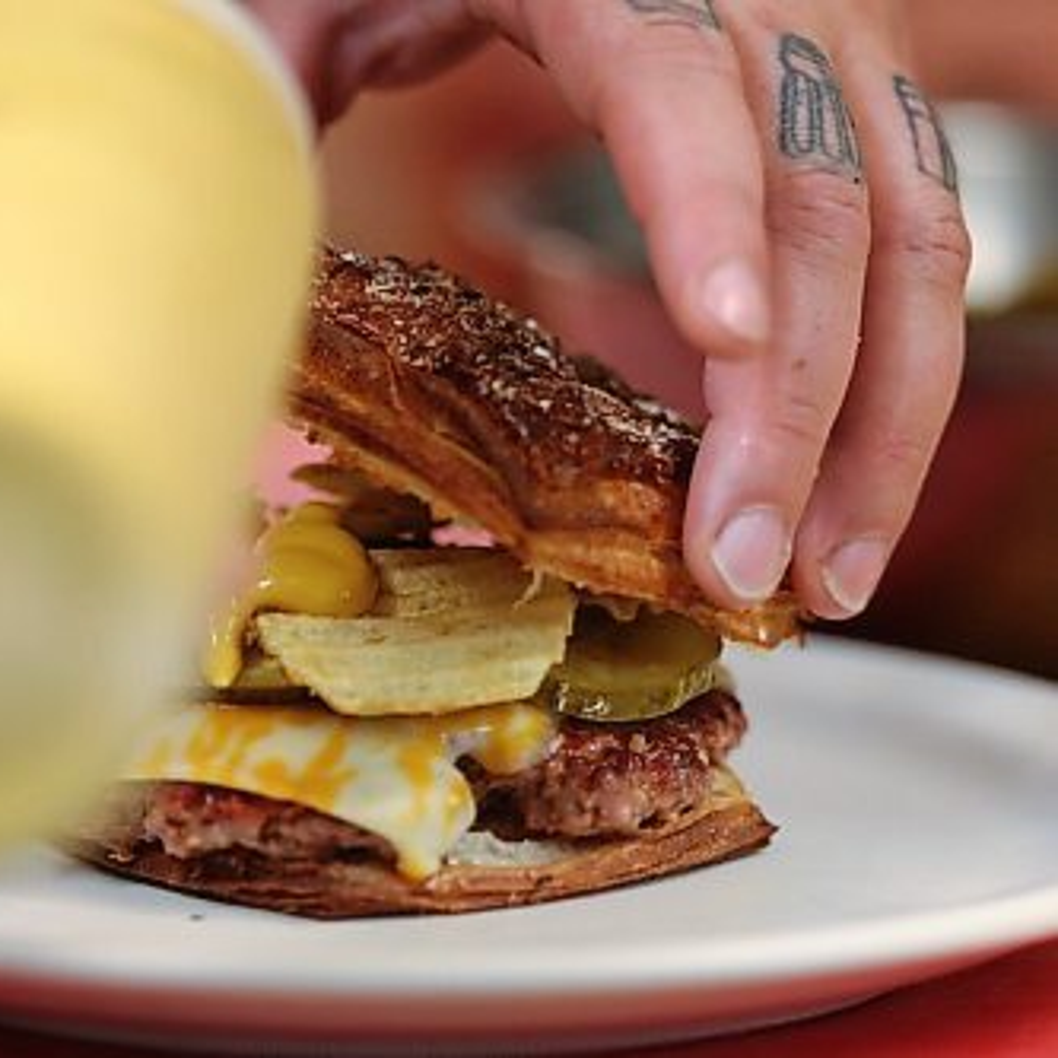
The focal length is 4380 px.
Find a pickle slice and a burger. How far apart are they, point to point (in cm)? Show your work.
Pickle slice: pixel (633, 665), depth ≈ 65.2 cm
Burger: pixel (455, 637), depth ≈ 63.6 cm
Difference across the image ≈ 2.8 cm
Depth difference = 65.2 − 63.6 = 1.6 cm
Distance = √(difference across the image² + depth difference²) = √(2.8² + 1.6²) = 3.2 cm
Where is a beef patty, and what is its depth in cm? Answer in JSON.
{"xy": [509, 805], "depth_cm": 64.0}
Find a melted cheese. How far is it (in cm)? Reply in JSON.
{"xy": [351, 764], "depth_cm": 62.7}
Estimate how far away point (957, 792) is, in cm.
68.0
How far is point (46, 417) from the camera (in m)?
0.40
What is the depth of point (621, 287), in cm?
85.8
